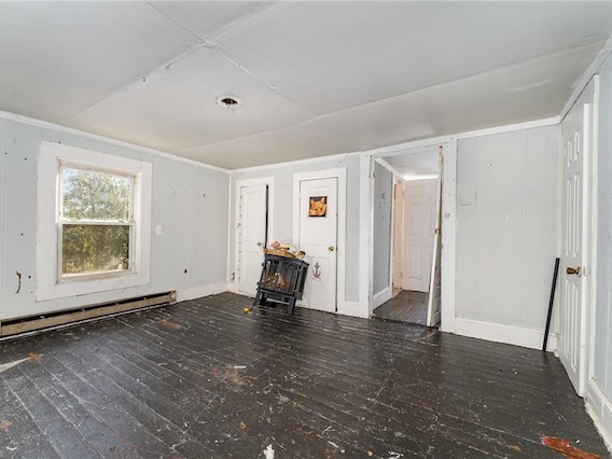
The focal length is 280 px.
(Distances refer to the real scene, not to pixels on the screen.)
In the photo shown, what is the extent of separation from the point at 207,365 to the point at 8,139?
3198mm

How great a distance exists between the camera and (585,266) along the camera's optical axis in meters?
2.04

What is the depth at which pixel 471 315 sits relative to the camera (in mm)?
3339

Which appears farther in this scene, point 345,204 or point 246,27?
point 345,204

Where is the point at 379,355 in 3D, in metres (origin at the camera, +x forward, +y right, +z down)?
(2.77, 0.72, 1.24)

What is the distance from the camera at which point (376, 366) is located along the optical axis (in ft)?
8.25

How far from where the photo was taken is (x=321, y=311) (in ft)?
14.0

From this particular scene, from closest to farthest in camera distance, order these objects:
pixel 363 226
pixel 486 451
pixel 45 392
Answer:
pixel 486 451
pixel 45 392
pixel 363 226

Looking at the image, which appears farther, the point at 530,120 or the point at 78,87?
the point at 530,120

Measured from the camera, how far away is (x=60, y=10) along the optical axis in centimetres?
143

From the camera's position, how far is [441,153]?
353 cm

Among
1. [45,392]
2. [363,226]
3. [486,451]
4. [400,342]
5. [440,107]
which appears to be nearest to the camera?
[486,451]

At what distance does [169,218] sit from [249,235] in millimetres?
1429

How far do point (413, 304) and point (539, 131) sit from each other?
2.97 meters

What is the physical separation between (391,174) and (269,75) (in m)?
3.46

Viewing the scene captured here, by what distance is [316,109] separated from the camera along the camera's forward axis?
8.73 ft

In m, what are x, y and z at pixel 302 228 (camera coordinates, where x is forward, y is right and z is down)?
(4.63, -0.07, -0.01)

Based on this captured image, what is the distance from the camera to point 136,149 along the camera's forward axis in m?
3.93

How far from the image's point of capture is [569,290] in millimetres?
2504

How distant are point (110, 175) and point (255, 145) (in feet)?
6.76

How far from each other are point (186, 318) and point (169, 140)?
2407mm

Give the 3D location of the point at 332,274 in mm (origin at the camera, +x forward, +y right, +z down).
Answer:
(4335, 400, 696)

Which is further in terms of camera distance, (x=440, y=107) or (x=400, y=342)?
(x=400, y=342)
